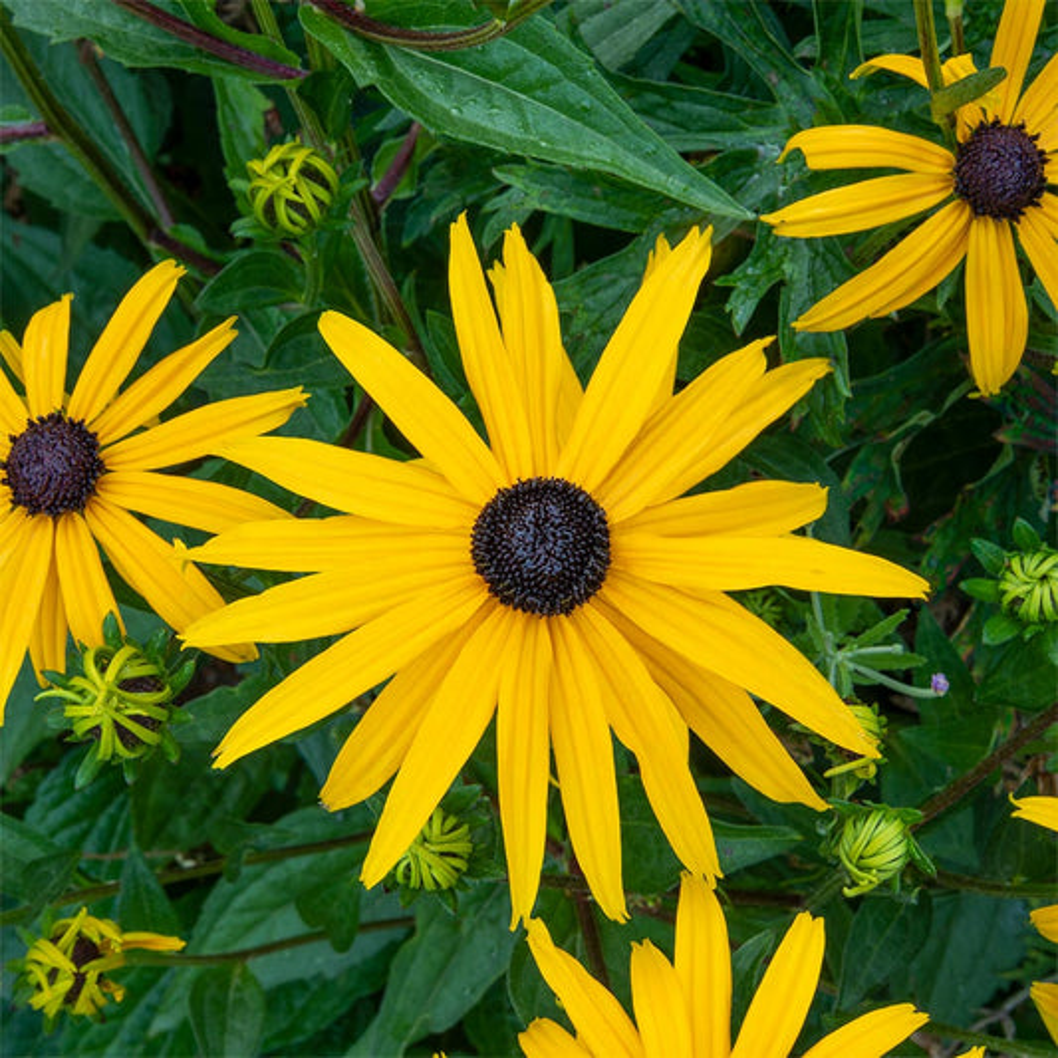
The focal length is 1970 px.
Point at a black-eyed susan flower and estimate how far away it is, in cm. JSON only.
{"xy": [544, 578], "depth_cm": 21.2}
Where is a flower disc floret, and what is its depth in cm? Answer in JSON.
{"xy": [542, 546], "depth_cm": 21.1}
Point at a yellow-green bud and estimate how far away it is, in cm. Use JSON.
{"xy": [290, 189], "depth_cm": 23.6}
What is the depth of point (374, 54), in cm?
22.8
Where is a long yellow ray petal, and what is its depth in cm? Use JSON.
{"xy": [759, 564], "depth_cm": 20.6}
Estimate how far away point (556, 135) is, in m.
0.22
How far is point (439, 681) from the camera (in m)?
0.22
